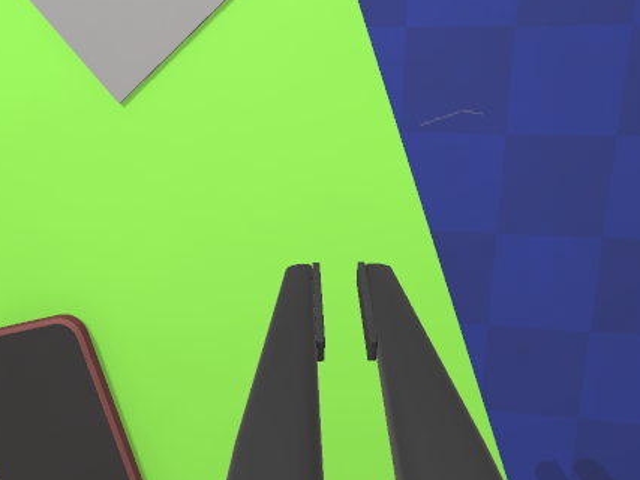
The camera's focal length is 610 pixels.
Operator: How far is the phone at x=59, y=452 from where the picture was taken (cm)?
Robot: That's 28.4 cm.
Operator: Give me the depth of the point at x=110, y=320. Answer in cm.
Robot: Depth: 27.1 cm.
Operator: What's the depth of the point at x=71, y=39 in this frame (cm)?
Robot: That's 23.6 cm.
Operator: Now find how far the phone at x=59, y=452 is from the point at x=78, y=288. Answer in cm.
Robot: Somewhere around 8.1 cm.
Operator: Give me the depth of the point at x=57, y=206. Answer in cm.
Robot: The camera is 25.8 cm from the point at x=57, y=206.
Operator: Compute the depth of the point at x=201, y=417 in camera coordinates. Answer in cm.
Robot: 28.0 cm, roughly.
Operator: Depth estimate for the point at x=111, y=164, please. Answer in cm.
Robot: The camera is 25.1 cm from the point at x=111, y=164.
